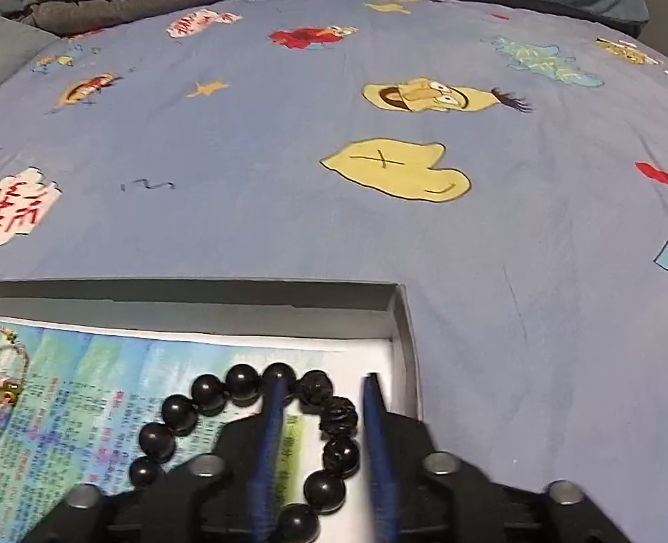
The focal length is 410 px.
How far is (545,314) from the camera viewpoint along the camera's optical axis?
0.176 m

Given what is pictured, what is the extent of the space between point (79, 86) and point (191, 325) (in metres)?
0.564

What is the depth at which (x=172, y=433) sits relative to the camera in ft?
0.473

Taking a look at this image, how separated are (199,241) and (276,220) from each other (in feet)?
0.154

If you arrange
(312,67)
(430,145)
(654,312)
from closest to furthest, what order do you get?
(654,312)
(430,145)
(312,67)

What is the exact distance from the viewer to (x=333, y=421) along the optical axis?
5.40 inches

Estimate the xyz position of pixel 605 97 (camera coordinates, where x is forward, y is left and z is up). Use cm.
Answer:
(36.6, -31.6, 20.5)

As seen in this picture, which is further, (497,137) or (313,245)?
(497,137)

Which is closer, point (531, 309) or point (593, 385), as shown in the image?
point (593, 385)

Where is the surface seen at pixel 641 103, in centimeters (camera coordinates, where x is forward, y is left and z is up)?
(36.2, -37.7, 20.9)

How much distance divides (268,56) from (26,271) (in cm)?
38.9

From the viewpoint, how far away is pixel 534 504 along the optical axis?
69 mm

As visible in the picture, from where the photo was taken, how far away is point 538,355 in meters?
0.161

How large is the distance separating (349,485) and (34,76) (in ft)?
2.908

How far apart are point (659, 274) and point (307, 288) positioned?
0.207 m

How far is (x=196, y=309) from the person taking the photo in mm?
168

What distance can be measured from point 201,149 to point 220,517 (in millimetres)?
300

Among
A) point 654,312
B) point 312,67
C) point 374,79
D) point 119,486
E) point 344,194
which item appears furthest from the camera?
point 312,67

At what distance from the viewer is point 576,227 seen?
21.9 centimetres

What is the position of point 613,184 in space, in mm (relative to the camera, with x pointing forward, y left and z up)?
(249, -209, 67)

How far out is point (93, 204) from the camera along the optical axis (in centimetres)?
27.4

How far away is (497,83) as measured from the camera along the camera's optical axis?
0.379 meters
